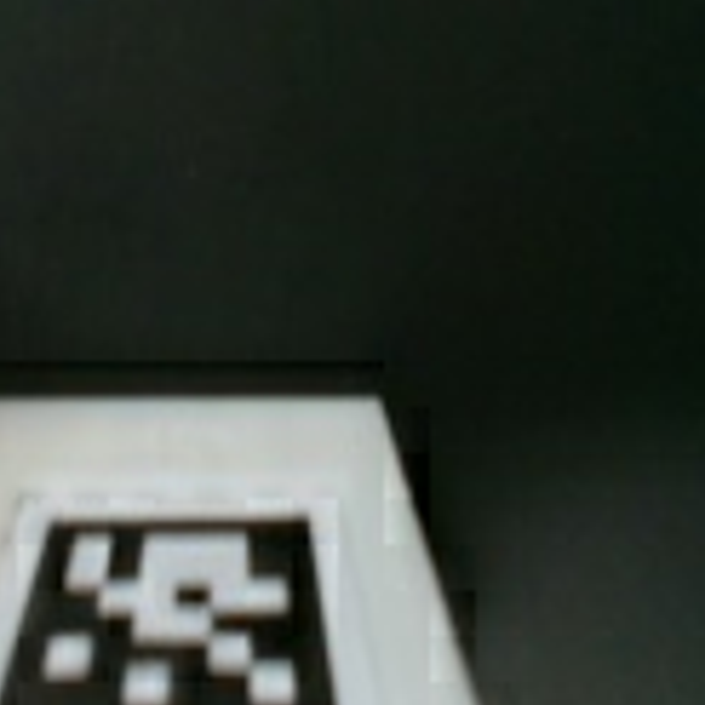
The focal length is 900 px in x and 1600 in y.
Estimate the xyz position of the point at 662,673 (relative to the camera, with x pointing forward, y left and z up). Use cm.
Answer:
(9.7, -3.2, -1.9)

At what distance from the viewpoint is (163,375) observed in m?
0.09

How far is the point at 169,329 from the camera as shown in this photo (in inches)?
3.42

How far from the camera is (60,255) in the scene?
0.278 ft

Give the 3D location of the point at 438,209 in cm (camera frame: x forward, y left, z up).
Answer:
(8.8, -0.8, 0.8)

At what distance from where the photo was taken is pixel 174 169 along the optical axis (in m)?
0.09

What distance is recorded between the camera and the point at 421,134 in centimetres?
8.7

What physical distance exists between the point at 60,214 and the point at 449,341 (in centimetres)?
3.8

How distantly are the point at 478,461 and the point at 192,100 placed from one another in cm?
3.5

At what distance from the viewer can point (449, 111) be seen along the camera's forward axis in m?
0.09

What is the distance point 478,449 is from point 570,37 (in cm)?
2.4

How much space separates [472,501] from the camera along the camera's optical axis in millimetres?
93

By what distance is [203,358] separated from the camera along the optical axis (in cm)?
8.8

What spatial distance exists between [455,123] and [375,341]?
0.01 metres

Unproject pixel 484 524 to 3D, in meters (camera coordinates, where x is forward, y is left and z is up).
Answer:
(0.093, -0.013, -0.010)

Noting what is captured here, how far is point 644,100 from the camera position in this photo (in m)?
0.09
